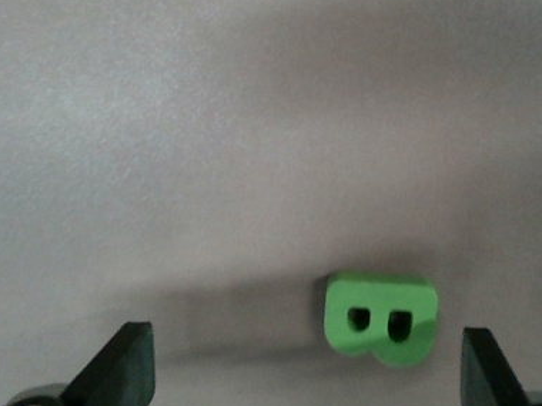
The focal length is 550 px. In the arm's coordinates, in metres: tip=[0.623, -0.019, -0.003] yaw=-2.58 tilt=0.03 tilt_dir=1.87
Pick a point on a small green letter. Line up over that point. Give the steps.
Small green letter: pixel (381, 315)
Spot straight below the gripper: (308, 349)
Offset right in the image ≈ 0.022 m
Offset up in the image ≈ 0.014 m
Image right, in the arm's axes = (cos(yaw), sin(yaw)) = (cos(-2.58), sin(-2.58)) = (-0.846, -0.533)
Image up, in the arm's axes = (-sin(yaw), cos(yaw)) = (0.533, -0.846)
Move = offset right * image right + offset up * image up = 0.022 * (-0.846, -0.533) + 0.014 * (0.533, -0.846) = (-0.011, -0.024) m
Goal = tip + move = (0.623, -0.019) + (-0.011, -0.024) = (0.612, -0.043) m
Length of the move = sqrt((-0.011)^2 + (-0.024)^2) = 0.026 m
Lined up to begin with (within 0.02 m)? 0.026 >= 0.02, so no
